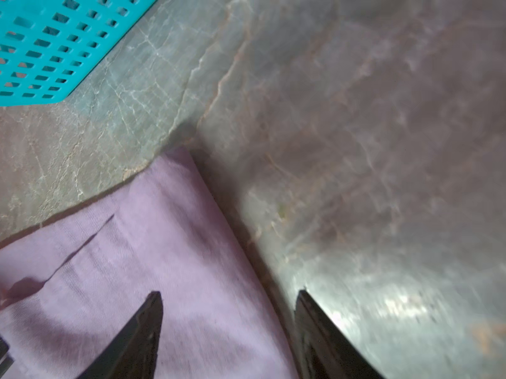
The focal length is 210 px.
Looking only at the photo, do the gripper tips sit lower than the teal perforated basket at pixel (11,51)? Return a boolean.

True.

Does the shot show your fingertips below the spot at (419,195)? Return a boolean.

True.

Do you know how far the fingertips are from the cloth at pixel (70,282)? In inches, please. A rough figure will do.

7 in.

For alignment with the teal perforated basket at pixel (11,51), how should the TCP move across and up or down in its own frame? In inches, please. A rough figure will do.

Left 5 in, up 4 in.

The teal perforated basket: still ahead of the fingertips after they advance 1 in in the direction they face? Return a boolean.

True

